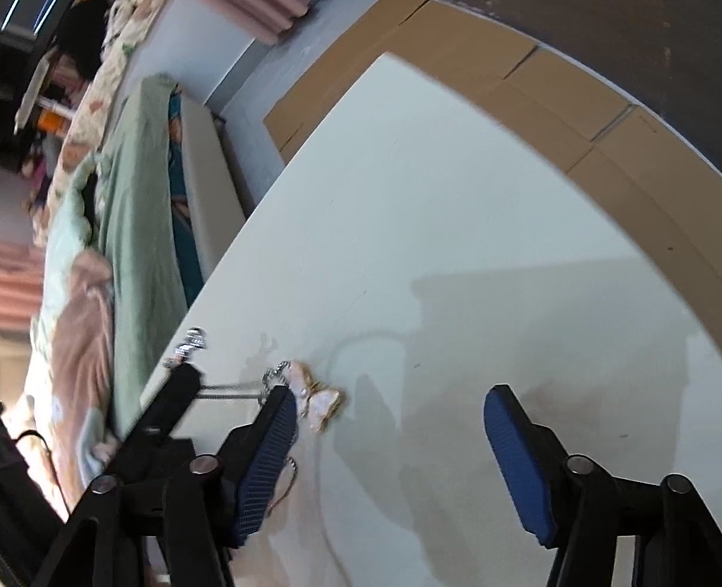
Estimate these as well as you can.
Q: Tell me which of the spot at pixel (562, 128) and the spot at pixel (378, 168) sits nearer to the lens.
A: The spot at pixel (378, 168).
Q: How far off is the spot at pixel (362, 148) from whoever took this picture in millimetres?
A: About 201 mm.
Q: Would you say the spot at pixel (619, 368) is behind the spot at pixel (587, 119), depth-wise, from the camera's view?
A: No.
